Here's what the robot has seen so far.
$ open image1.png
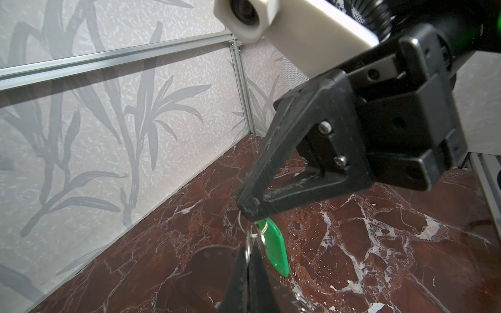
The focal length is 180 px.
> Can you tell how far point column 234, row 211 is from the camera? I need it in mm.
472
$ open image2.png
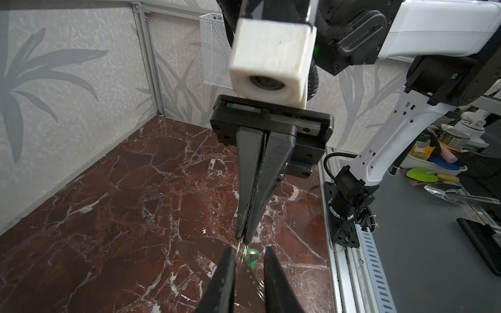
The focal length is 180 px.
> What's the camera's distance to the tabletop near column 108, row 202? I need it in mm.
452
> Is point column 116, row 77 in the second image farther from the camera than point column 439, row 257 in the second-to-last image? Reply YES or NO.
YES
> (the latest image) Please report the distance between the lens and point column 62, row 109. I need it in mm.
466
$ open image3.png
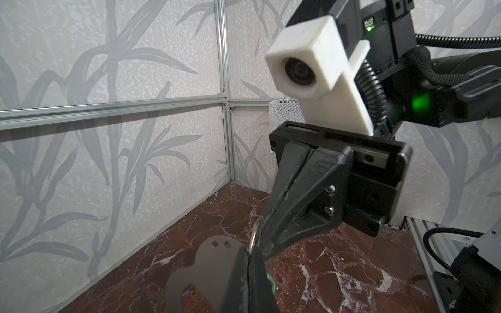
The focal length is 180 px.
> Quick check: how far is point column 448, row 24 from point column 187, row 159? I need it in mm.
859
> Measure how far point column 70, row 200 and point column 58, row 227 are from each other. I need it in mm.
56
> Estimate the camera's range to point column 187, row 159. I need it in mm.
699
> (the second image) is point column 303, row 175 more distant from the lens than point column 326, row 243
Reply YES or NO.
NO
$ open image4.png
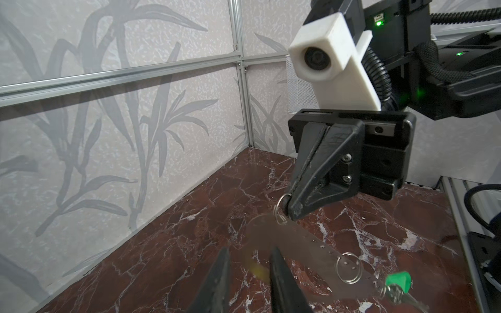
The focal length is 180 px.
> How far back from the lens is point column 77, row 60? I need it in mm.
386
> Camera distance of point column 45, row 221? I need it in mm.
390
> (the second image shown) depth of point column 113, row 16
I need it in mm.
537
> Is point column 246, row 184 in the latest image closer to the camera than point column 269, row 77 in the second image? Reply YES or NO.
NO
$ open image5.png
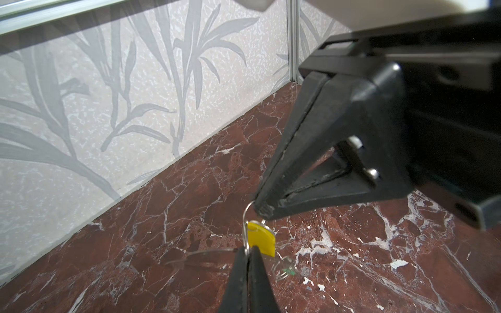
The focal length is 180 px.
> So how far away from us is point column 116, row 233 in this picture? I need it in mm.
431
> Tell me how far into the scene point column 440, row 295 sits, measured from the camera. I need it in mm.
258
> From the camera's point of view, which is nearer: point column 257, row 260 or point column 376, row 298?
point column 257, row 260
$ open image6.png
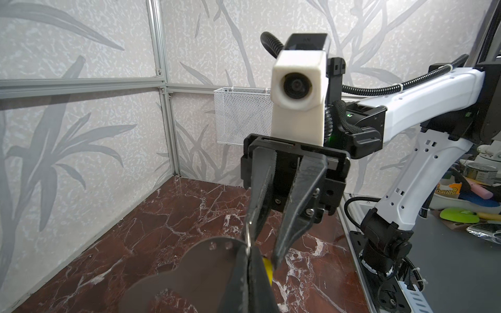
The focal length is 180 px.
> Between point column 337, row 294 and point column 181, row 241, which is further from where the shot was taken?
point column 181, row 241
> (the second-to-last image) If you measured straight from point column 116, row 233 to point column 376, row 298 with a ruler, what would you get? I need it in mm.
548
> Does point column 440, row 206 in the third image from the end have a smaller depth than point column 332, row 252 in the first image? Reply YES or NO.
NO
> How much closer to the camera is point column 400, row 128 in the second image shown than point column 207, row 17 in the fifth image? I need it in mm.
162
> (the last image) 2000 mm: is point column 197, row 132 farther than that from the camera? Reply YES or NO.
NO
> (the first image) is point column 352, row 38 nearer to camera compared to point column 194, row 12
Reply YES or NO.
YES
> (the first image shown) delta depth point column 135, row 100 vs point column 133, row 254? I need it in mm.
68
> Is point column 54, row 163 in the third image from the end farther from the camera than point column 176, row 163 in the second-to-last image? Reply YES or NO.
NO
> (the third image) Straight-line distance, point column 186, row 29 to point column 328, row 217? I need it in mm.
721
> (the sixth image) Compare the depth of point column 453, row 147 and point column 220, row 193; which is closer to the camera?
point column 453, row 147
